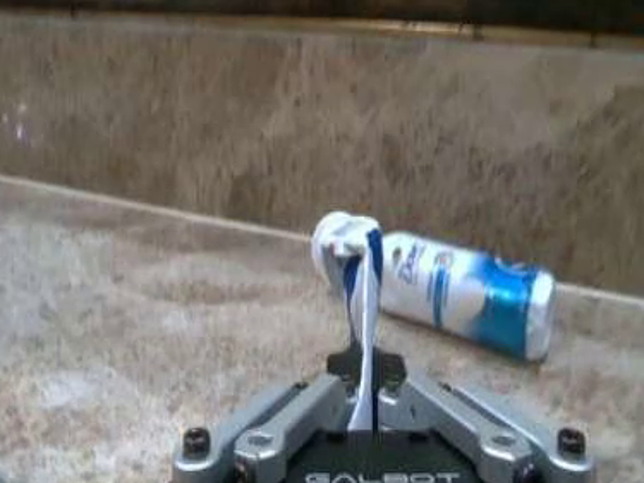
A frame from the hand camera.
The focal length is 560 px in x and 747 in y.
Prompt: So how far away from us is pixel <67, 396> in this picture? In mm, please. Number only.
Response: 316

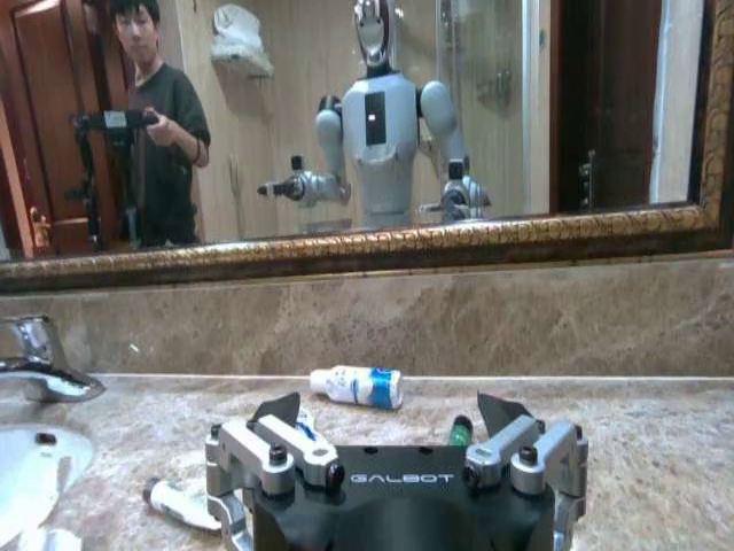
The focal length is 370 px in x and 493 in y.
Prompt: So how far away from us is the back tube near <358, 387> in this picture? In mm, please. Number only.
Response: 527

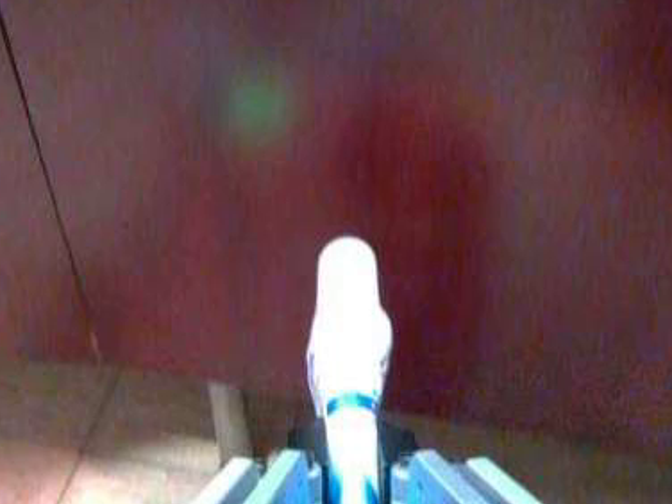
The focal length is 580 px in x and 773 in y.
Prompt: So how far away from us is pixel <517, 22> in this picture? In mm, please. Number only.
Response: 415

